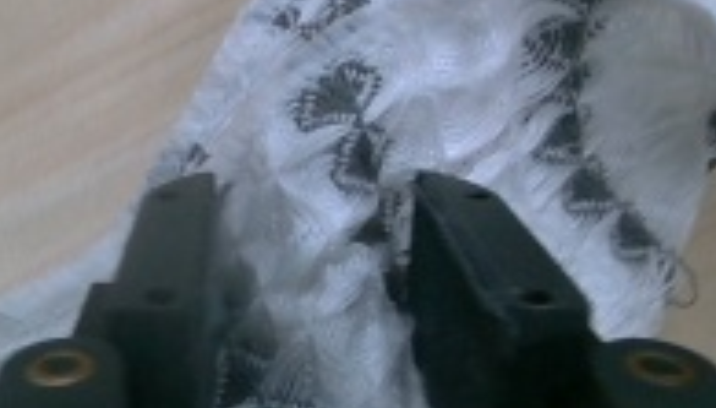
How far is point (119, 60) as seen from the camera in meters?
0.139

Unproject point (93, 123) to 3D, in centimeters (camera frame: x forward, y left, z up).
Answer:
(13.2, 4.6, 1.4)

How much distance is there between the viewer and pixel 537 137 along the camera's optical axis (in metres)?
0.109

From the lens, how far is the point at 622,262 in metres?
0.111

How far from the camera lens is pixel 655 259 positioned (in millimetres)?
113

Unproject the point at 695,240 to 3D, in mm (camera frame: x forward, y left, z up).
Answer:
(157, -61, -7)

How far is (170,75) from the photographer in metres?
0.140

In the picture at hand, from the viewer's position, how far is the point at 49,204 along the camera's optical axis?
0.125 metres

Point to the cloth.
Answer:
[490, 49]

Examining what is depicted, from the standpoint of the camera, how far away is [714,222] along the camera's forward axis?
16.0 cm

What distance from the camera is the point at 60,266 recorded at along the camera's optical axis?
11.0 centimetres
